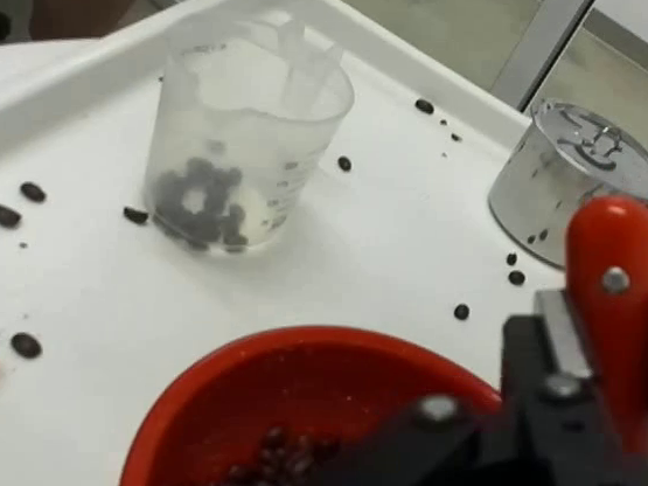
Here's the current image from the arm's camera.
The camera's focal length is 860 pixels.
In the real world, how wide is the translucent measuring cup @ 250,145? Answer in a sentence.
The span of the translucent measuring cup @ 250,145 from edge to edge is 7.0 cm.
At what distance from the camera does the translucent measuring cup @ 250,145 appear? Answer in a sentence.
Measured from the camera, the translucent measuring cup @ 250,145 is 34.9 cm away.
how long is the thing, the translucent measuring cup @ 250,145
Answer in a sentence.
At full length, the translucent measuring cup @ 250,145 measures close to 11.9 cm.
